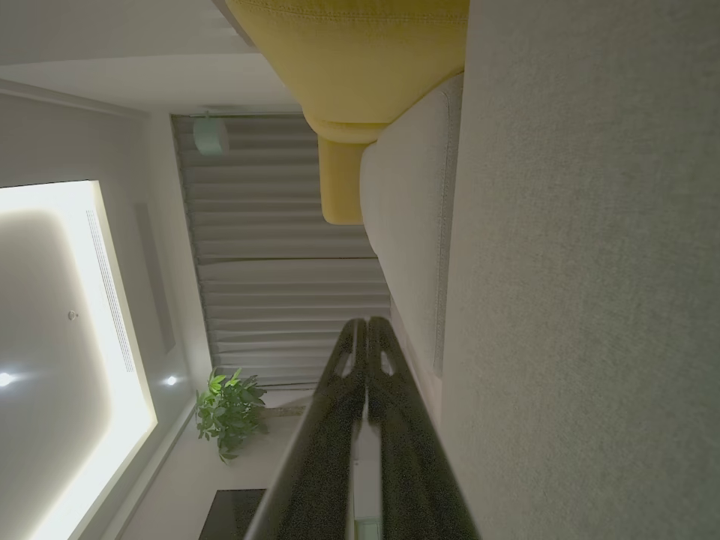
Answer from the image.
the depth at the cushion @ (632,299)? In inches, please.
about 6in
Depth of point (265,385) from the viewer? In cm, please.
about 435cm
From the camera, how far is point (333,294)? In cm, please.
about 408cm
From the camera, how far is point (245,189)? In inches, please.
about 149in
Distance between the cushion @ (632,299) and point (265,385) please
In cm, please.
about 459cm
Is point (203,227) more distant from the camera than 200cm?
yes
